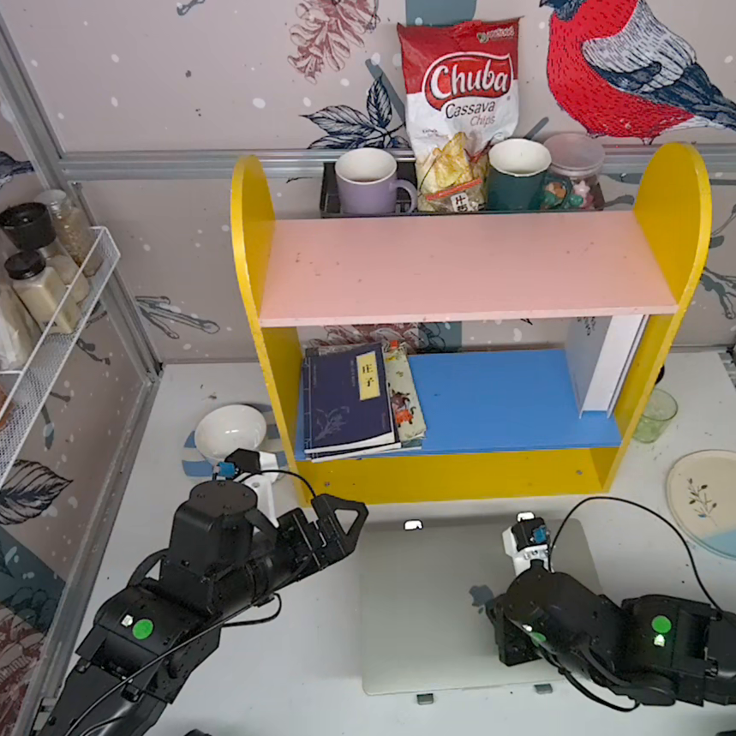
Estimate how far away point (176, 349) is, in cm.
125.3
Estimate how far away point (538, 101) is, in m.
0.907
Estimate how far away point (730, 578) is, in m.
0.973
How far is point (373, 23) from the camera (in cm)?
84.3
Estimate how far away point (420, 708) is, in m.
0.811
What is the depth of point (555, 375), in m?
1.003
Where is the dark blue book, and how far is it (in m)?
(346, 409), 0.929 m
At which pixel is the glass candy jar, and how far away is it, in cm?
(577, 157), 85.8 cm
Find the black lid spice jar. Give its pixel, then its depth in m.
(23, 226), 0.781 m
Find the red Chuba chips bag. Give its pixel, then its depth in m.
(460, 78), 0.794 m
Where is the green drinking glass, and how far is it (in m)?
(659, 409), 1.105 m
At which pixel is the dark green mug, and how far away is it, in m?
(517, 164), 0.864 m
